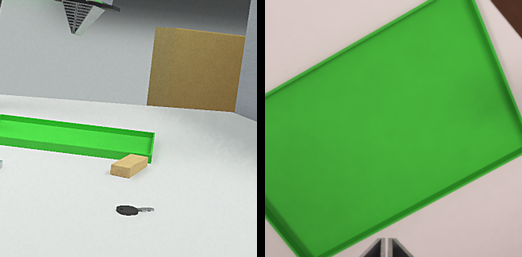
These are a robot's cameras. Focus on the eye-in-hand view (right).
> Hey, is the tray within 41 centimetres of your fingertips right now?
Yes
